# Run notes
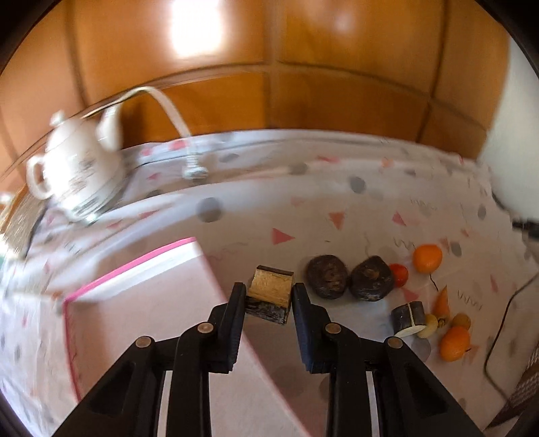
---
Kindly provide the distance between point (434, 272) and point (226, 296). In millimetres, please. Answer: 262
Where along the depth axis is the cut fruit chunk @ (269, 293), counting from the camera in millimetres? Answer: 115
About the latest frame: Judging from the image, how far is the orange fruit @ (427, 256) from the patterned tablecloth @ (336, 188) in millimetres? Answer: 164
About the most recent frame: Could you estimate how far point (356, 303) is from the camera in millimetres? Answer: 187
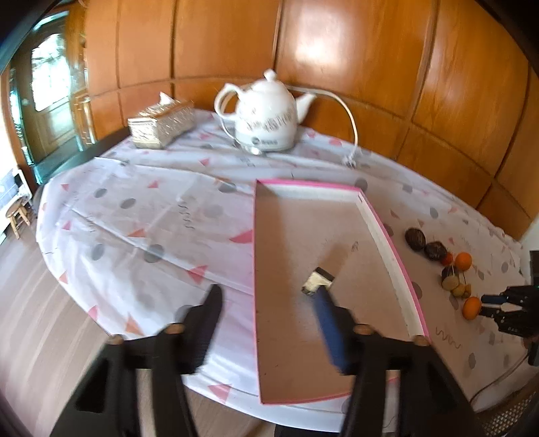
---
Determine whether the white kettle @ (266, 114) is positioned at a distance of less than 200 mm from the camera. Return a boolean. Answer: False
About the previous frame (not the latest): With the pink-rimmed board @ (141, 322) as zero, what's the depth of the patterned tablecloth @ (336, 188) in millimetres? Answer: 126
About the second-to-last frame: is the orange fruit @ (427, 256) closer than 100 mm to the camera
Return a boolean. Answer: False
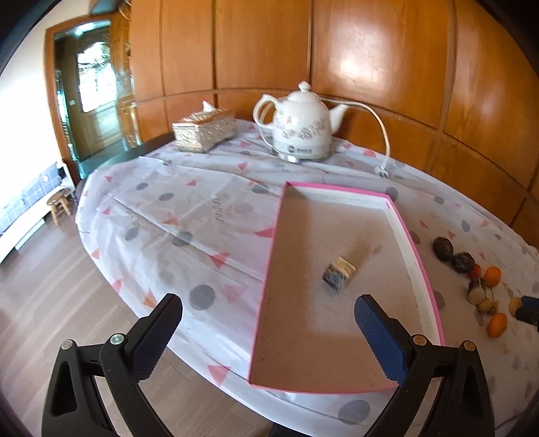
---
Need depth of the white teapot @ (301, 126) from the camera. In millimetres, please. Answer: 417
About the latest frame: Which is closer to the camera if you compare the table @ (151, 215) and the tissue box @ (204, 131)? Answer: table
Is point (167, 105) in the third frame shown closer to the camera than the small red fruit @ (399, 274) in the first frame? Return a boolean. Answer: False
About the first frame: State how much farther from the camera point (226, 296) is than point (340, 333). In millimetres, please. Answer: 119
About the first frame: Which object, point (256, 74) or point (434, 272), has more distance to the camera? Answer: point (256, 74)
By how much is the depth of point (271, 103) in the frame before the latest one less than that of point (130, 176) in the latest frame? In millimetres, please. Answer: 76
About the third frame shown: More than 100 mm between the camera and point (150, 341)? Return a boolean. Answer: False
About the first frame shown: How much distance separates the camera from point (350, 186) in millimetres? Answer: 296
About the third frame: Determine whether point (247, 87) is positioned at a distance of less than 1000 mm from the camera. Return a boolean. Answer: True
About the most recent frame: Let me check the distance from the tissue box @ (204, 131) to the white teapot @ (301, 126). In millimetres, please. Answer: 270
